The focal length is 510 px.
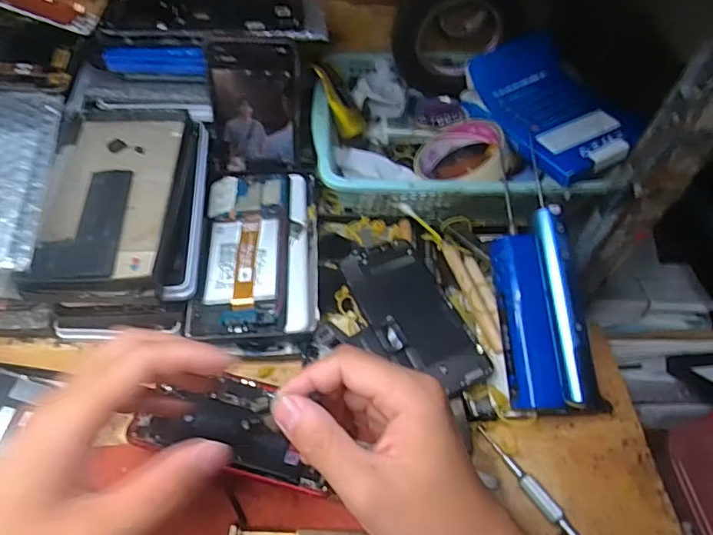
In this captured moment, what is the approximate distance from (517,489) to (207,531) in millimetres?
211

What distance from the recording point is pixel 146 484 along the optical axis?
22.5 centimetres

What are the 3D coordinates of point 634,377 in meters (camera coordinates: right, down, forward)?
(0.278, 0.110, 0.506)

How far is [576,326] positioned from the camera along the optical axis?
0.380m

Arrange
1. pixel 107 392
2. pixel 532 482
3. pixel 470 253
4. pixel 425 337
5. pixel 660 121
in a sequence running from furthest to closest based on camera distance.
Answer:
pixel 470 253 > pixel 425 337 > pixel 532 482 > pixel 660 121 > pixel 107 392

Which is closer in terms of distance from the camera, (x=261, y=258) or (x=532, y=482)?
(x=532, y=482)

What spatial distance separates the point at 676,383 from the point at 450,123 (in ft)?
1.103

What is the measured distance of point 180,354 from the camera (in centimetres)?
24.7

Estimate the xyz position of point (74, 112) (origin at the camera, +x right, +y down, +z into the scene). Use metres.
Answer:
(-0.238, -0.131, 0.427)

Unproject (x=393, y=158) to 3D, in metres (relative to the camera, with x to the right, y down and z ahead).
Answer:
(0.036, -0.105, 0.489)

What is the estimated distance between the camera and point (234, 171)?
0.476 metres

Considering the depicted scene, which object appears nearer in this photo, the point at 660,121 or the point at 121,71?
the point at 660,121

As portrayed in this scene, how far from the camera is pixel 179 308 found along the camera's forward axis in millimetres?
402

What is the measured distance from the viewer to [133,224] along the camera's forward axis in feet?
1.258

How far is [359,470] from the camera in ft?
0.793

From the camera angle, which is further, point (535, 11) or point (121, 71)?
point (535, 11)

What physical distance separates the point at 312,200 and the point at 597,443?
0.305m

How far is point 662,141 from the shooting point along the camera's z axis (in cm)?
30.4

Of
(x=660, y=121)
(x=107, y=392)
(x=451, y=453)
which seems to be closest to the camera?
(x=107, y=392)

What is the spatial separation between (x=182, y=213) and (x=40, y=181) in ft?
0.325

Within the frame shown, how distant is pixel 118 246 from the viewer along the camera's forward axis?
14.58 inches

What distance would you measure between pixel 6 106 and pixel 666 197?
1.570 ft

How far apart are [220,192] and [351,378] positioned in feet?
0.856
